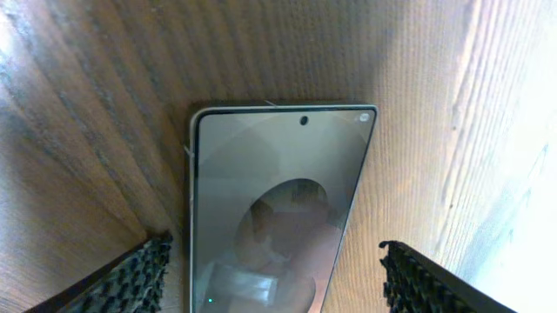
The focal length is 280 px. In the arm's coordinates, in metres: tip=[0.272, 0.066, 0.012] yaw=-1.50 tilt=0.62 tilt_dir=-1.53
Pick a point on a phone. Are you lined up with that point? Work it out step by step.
Phone: pixel (277, 155)
Going straight down, the gripper lands at: (242, 217)
Error right in the picture: about 0.016 m
Error up in the picture: about 0.024 m
Picture right, in the arm's axes = (cos(yaw), sin(yaw)) = (cos(-1.50), sin(-1.50)) = (0.071, -0.997)
Picture up, in the arm's axes = (-sin(yaw), cos(yaw)) = (0.997, 0.071)
Move = error right * picture right + error up * picture up = 0.016 * (0.071, -0.997) + 0.024 * (0.997, 0.071) = (0.025, -0.014) m
New position = tip + move = (0.272, 0.066) + (0.025, -0.014) = (0.297, 0.052) m
Distance to move = sqrt(0.025^2 + (-0.014)^2) = 0.029 m
Lined up (within 0.02 m)? 0.029 >= 0.02, so no
